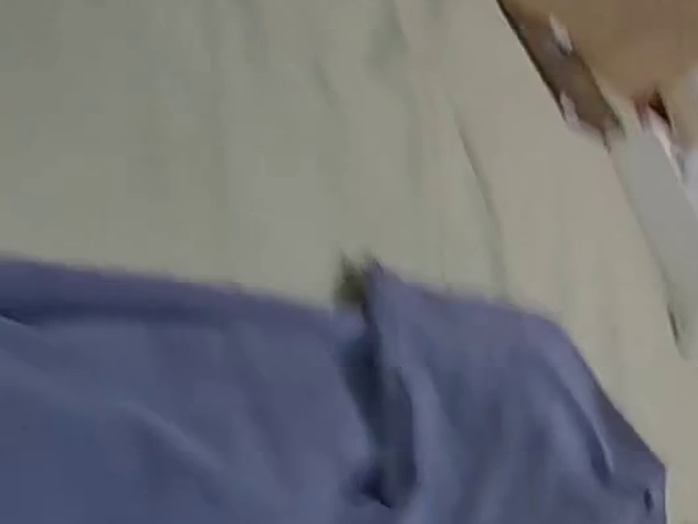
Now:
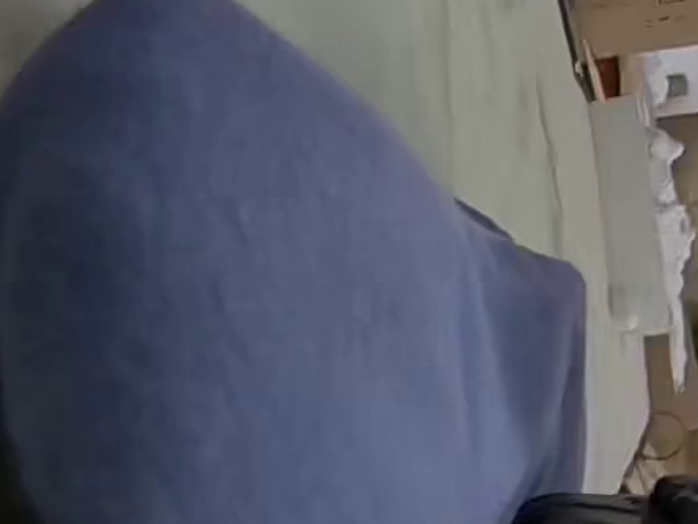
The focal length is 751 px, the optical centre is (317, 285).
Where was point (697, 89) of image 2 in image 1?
out of view
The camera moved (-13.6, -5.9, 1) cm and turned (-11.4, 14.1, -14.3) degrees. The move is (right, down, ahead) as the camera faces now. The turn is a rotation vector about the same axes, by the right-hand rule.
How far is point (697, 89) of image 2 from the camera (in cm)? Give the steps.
Same point in image 1: out of view, so can't triangulate
Depth by eye ~ 269.8 cm
